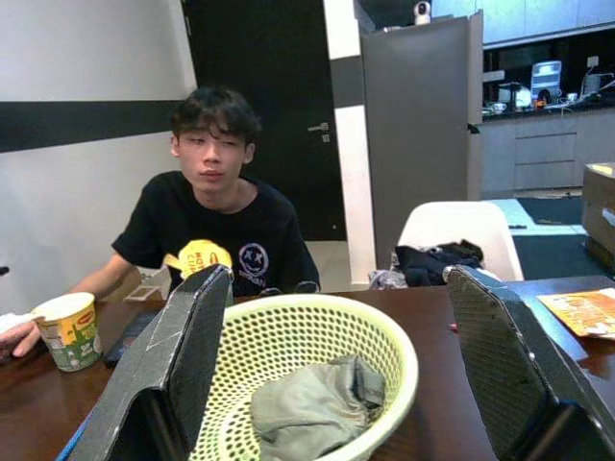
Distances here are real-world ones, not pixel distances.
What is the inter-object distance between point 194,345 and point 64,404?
64.0cm

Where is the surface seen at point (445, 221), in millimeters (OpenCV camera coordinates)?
(397, -15, 1134)

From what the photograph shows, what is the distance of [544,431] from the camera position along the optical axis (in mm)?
67

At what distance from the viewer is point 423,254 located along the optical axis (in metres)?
1.00

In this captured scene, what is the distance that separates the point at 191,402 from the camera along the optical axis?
7.5 cm

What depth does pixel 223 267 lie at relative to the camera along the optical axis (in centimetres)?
10.5

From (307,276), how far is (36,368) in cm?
59.9

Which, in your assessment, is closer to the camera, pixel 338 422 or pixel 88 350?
pixel 338 422

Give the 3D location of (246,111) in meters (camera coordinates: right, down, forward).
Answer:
(-0.126, -0.233, 0.800)

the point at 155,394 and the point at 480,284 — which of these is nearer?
the point at 155,394

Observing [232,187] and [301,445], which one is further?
[232,187]

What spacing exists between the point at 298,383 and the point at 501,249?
792 millimetres

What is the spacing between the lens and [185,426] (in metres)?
0.07

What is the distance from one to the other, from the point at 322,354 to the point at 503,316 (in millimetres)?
501

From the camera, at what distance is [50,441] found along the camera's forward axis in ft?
1.67

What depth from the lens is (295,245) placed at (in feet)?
3.32

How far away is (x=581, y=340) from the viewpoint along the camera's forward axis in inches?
21.62
